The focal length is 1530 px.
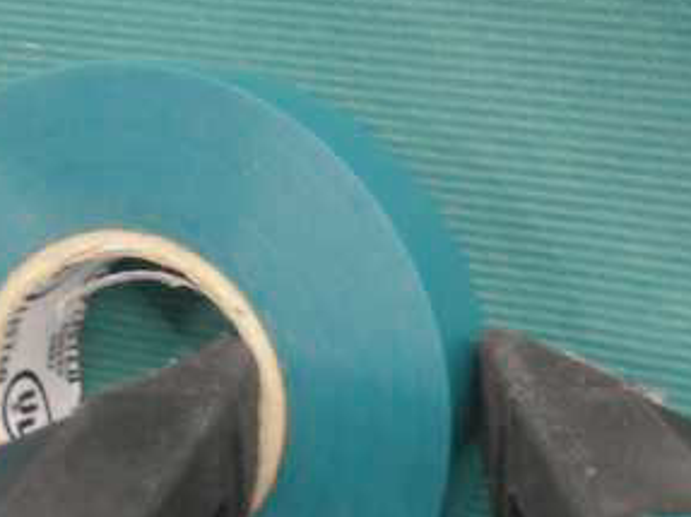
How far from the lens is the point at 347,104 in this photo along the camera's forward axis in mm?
165

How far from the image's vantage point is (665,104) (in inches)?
6.14

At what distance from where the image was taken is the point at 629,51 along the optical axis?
156 mm

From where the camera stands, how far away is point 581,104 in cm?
15.9

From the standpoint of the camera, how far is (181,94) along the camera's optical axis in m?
0.143

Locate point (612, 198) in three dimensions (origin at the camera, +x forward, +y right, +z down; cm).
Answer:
(15.9, 2.8, -0.6)

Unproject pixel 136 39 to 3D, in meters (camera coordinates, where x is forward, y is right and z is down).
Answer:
(0.173, -0.024, -0.025)

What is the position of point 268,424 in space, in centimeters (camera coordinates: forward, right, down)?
(14.6, -0.7, 1.6)

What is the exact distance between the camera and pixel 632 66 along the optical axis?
0.513 feet

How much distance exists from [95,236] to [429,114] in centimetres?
3.9

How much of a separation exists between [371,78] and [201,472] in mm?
61

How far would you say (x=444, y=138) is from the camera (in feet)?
0.535

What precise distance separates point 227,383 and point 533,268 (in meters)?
0.043

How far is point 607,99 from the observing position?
0.517 ft

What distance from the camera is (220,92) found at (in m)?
0.142
